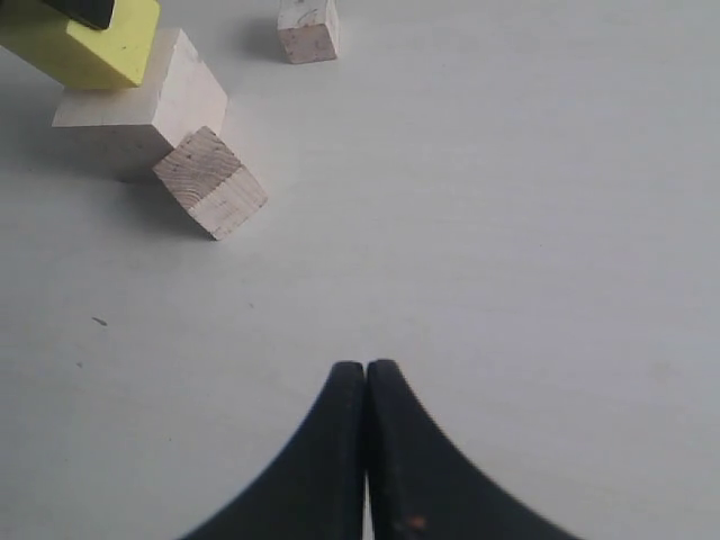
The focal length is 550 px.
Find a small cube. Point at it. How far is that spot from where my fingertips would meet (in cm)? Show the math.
Where the fingertips would meet: pixel (365, 405), depth ≈ 12.0 cm
Small cube: pixel (308, 25), depth ≈ 41.8 cm
Ahead = object depth - fingertip depth = 41.8 - 12.0 = 29.8 cm
Right of the fingertips ≈ -3.9 cm
Down from the fingertips ≈ -20.2 cm
Straight-line distance = √(ahead² + right² + down²) = √(29.8² + (-3.9)² + (-20.2)²) = 36.2 cm
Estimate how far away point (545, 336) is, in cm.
33.6
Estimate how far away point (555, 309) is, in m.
0.34
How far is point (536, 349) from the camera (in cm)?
33.5
